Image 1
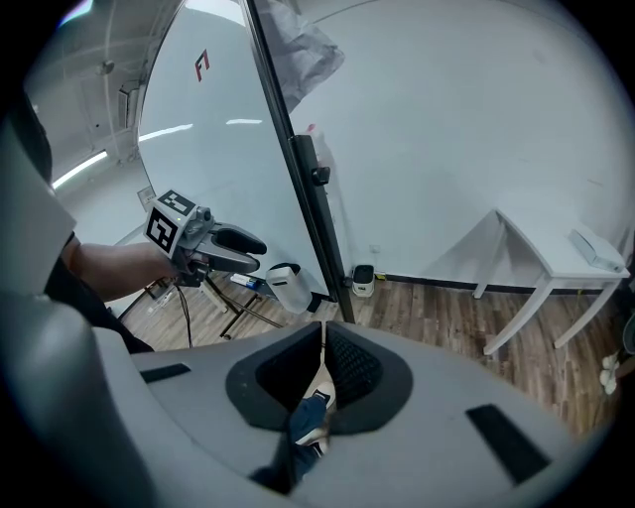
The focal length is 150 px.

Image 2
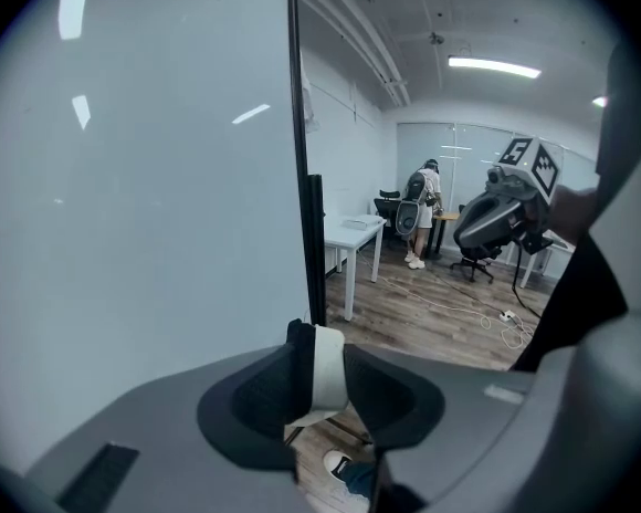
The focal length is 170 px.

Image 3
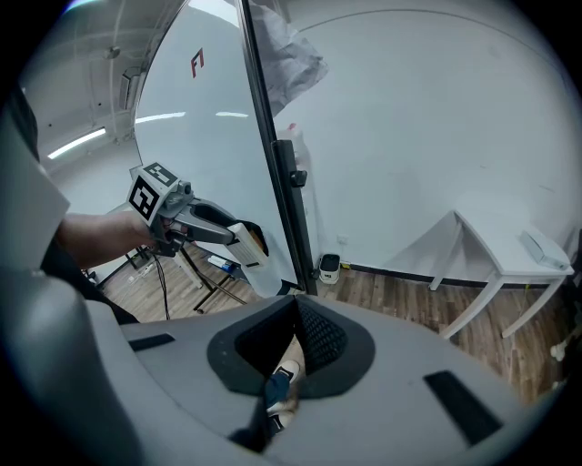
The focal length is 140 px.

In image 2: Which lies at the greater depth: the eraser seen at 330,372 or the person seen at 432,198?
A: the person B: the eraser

A

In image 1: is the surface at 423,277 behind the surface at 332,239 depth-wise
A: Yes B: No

A

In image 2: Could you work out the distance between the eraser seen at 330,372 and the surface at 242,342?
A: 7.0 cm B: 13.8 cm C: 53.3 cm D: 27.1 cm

B

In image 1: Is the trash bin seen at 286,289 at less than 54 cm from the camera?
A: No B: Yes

B

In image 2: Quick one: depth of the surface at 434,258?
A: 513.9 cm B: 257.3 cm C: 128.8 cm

B

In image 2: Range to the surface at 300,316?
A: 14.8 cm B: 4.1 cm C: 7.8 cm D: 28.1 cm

D

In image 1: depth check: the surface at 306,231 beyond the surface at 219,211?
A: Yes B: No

B

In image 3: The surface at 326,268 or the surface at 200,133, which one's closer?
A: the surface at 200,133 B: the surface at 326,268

A

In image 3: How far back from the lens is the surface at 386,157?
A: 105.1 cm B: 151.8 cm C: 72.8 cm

C

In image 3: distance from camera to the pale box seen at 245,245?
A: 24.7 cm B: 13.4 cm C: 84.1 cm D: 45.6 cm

A

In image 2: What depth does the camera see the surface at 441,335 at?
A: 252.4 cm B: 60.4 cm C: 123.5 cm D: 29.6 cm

C

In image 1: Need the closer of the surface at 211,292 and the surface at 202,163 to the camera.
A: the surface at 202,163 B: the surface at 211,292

A

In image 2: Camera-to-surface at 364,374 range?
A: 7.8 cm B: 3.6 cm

A

